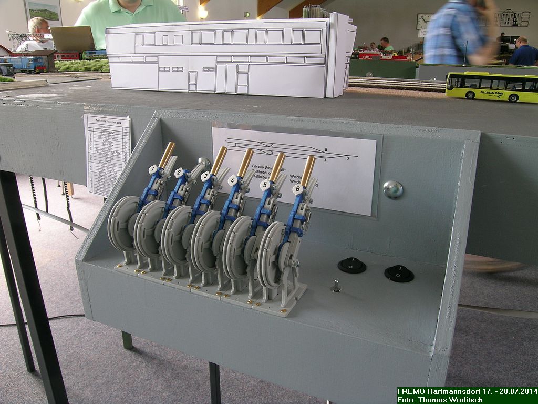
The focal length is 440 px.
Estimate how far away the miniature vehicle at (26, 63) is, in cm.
133.2
